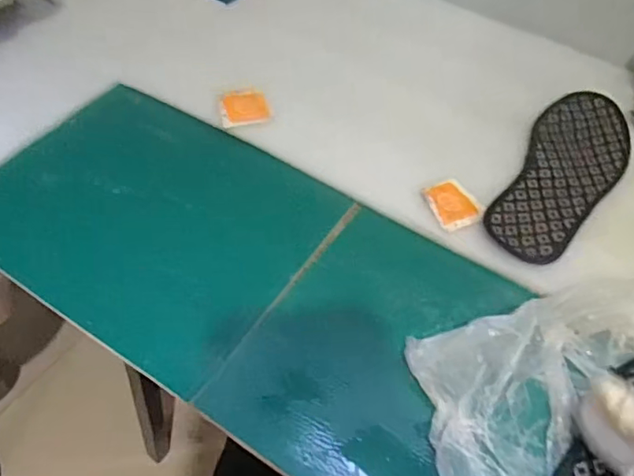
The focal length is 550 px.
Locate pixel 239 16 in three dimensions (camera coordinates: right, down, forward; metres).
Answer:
(-0.091, -0.256, 0.636)

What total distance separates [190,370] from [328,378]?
92mm

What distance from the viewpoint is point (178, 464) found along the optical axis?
1011mm

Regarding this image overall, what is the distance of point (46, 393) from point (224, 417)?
32.62 inches

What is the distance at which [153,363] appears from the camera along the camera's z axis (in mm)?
349

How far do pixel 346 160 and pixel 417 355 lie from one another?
0.652 feet

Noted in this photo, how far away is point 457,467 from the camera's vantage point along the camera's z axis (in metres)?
0.343

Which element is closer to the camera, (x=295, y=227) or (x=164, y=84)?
(x=295, y=227)

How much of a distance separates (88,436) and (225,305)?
77.6 centimetres

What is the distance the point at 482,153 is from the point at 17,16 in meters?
0.493

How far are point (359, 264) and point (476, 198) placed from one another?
12.8 centimetres

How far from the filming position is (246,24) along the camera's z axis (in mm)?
626

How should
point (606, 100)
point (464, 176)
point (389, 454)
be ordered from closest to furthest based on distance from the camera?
1. point (389, 454)
2. point (464, 176)
3. point (606, 100)

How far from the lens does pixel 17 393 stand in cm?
101.5

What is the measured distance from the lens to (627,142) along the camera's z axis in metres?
0.552

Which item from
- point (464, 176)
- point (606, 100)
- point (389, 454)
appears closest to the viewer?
point (389, 454)

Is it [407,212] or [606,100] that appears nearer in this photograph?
[407,212]

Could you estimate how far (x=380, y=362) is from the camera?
381 millimetres

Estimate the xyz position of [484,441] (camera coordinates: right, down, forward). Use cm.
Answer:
(10.5, 12.8, 35.5)

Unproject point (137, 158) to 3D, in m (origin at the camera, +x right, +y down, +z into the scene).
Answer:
(-0.155, -0.069, 0.469)

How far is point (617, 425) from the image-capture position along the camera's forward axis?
13.25 inches

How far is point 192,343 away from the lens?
36.8 cm

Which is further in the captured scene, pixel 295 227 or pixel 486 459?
pixel 295 227
